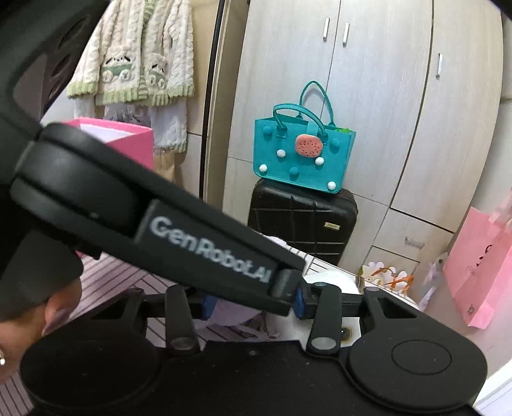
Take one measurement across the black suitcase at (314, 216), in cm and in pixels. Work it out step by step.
Physical span ≈ 34.5 cm
Edges: (253, 190), (351, 232)
Span in pixels = √((351 − 253)² + (232 − 190)²) = 107 px
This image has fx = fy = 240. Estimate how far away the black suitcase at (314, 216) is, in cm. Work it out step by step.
Distance = focal length × physical span / span in pixels = 240 × 34.5 / 107 = 77.4 cm
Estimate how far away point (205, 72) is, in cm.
96.0
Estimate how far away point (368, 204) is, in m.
0.86
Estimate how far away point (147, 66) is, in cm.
76.0
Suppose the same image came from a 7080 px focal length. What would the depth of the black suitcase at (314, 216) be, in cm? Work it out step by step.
Distance = focal length × physical span / span in pixels = 7080 × 34.5 / 107 = 2282.8 cm
